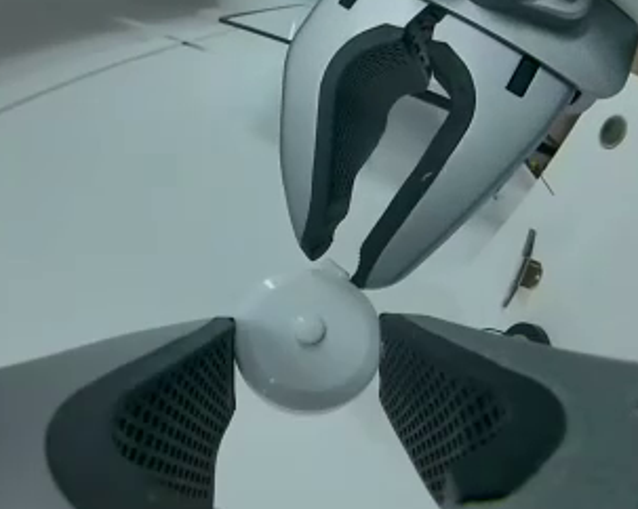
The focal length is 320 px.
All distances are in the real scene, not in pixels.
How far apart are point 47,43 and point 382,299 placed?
1.774 metres

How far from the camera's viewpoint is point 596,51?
8.1 centimetres

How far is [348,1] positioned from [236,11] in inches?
113.48

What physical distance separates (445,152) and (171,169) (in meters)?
0.782

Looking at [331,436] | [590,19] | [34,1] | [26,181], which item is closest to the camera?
[590,19]

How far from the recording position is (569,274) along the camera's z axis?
0.497 metres

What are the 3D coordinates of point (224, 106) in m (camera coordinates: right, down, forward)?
(-0.346, -0.519, 1.025)

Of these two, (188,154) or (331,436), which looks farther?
(188,154)

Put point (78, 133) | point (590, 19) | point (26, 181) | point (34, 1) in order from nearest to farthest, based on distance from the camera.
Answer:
point (590, 19)
point (26, 181)
point (78, 133)
point (34, 1)

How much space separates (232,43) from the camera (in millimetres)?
1521

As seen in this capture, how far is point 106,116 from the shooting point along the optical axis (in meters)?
0.790

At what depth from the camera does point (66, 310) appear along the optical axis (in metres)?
0.466

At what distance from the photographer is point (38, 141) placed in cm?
63.9

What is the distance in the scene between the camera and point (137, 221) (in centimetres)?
62.4

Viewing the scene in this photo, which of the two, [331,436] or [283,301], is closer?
[283,301]

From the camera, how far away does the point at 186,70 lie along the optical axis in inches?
44.80

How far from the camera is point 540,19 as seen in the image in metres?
0.082

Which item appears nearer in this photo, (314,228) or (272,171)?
(314,228)

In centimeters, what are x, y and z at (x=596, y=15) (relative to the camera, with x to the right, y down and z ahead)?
(10.7, -8.0, 7.4)

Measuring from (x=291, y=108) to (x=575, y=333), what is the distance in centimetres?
57.3

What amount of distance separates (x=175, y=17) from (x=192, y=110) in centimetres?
137.6

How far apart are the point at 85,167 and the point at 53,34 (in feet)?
4.016

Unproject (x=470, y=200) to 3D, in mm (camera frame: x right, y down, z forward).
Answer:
(60, -19, 119)
